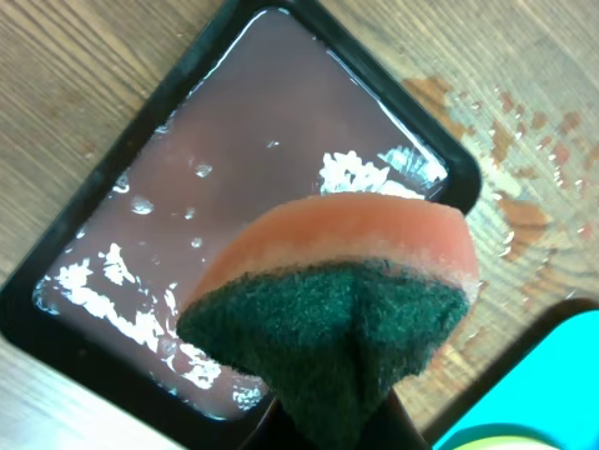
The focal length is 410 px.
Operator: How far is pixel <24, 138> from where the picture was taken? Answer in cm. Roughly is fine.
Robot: about 27 centimeters
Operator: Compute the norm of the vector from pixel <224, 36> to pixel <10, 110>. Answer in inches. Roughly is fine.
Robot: about 6 inches
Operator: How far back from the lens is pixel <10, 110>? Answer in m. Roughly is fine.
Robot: about 0.27 meters
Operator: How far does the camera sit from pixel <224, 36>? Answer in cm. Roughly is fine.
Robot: about 26 centimeters
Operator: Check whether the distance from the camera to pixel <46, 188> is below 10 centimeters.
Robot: no
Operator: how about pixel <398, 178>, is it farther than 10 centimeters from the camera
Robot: yes
